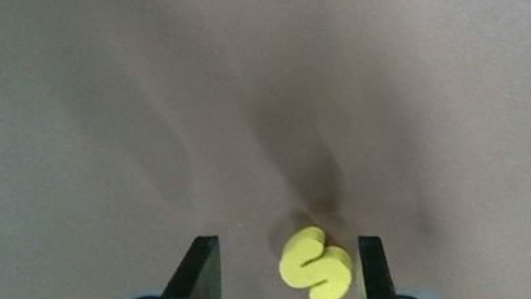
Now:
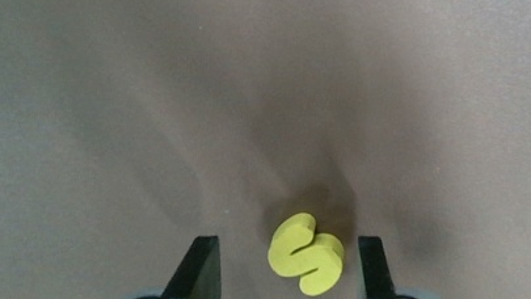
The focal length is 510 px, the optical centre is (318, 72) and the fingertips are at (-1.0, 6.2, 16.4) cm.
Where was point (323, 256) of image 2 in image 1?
[332, 268]
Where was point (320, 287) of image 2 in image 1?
[329, 298]
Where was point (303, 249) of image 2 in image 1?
[313, 261]
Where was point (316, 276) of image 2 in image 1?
[326, 287]
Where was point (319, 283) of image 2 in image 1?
[328, 294]
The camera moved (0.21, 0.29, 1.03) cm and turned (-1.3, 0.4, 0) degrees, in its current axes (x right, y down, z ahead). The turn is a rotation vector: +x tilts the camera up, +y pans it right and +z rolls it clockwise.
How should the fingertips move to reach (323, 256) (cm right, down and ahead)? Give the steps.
Match in image 1: (332, 268)
Lens distortion: small
Without the rotation = (332, 268) rotated by (1.3, -0.4, 0) degrees = (328, 255)
Disparity in x = 328 - 323 = 5 px, too small to triangulate
Depth by eye: about 15.9 cm
Right of the camera = (x - centre x) * depth / focal length = (323 - 318) * 15.9 / 510 = 0.2 cm
Down from the camera = (y - centre y) * depth / focal length = (256 - 72) * 15.9 / 510 = 5.7 cm
Offset = (right, down, depth) - fingertips = (0.2, 5.7, 15.9) - (-1.0, 6.2, 16.4) = (1.2, -0.5, -0.5) cm
Would closing now pinch that exact spot? yes
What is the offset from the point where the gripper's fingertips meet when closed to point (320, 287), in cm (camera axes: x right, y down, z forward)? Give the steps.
Match in image 1: (329, 298)
Lens distortion: small
Without the rotation = (329, 298) rotated by (1.3, -0.4, 0) degrees = (325, 284)
Disparity in x = 325 - 320 = 5 px, too small to triangulate
Depth by eye: about 16.2 cm
Right of the camera = (x - centre x) * depth / focal length = (320 - 318) * 16.2 / 510 = 0.1 cm
Down from the camera = (y - centre y) * depth / focal length = (287 - 72) * 16.2 / 510 = 6.8 cm
Offset = (right, down, depth) - fingertips = (0.1, 6.8, 16.2) - (-1.0, 6.2, 16.4) = (1.1, 0.6, -0.2) cm
Would closing now pinch that exact spot? yes
